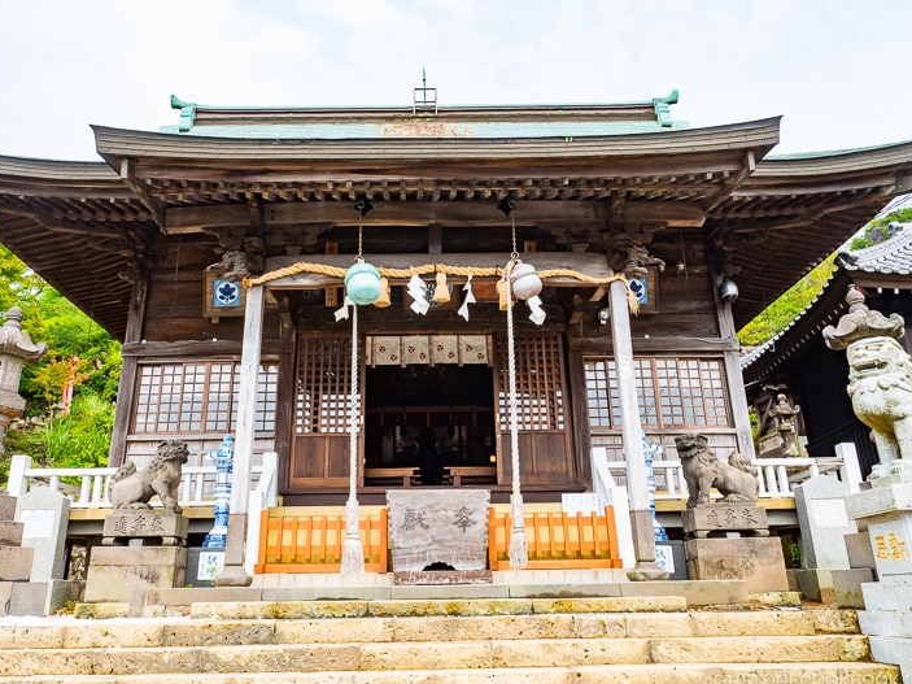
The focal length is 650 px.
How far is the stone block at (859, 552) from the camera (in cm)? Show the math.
Opposite edges: (856, 533), (863, 568)
Actual span ≈ 30.5 cm
Apparent span = √((863 - 856)² + (568 - 533)²) = 36 px
Depth = focal length × actual span / apparent span = 650 × 30.5 / 36 = 550.7 cm
